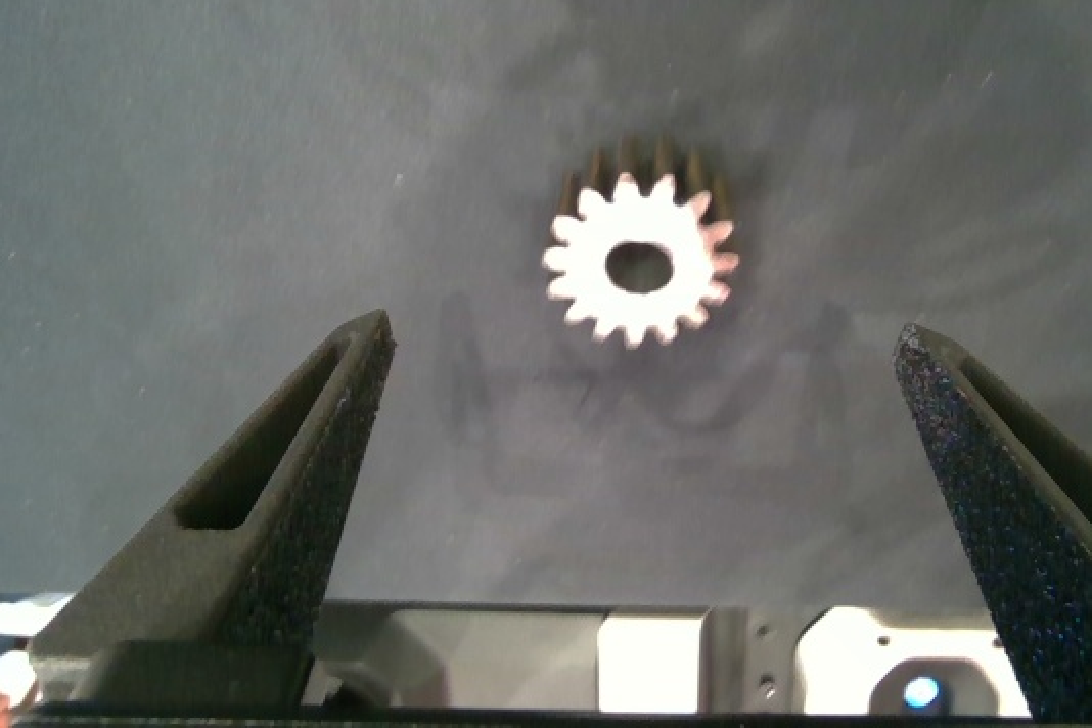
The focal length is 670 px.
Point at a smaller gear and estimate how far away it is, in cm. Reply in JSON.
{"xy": [641, 266], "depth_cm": 15.0}
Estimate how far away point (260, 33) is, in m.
0.140
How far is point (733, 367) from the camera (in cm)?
19.0
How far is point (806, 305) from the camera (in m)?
0.176
